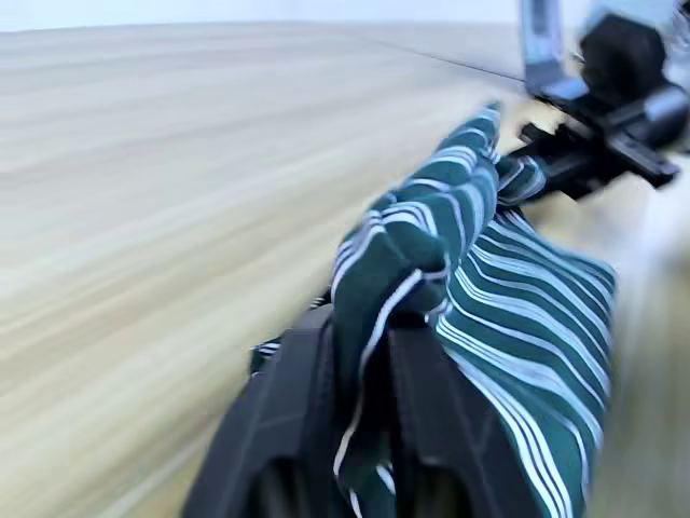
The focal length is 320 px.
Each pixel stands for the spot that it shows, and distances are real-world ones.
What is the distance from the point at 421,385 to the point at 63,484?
0.489 feet

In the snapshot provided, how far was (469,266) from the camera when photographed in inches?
7.62

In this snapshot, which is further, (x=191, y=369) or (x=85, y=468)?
(x=191, y=369)

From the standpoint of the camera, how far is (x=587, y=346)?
17.3 centimetres

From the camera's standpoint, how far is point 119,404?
0.146 metres

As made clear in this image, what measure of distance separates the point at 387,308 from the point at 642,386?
0.688 feet

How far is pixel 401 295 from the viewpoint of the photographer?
0.241ft

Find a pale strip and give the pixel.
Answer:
(215, 12)

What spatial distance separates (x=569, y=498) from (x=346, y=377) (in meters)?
0.117

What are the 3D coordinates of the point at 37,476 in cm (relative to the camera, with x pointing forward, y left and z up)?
(12.3, 12.1, -7.6)

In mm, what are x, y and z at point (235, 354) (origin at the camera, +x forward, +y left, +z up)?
(172, 61, -39)

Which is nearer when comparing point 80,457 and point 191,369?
point 80,457

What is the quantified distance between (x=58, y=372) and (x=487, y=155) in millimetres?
227

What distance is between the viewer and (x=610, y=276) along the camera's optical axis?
0.773 feet

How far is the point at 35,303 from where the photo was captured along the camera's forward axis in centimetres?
17.5

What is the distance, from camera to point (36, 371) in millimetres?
150

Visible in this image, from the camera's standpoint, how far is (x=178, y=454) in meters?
0.137

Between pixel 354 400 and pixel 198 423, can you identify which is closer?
pixel 354 400
